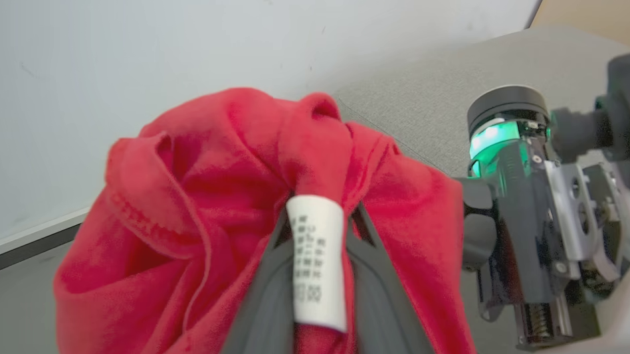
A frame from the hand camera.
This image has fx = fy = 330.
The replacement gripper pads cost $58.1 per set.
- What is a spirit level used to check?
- A spirit level is used to check whether a surface is perfectly horizontal or vertical.
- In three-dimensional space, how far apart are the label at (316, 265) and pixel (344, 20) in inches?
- 33.7 in or so.
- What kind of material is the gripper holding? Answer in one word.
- Fabric
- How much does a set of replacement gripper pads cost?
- $58.1 per set
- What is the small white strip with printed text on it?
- A care label
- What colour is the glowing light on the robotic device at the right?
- The glowing light is green.
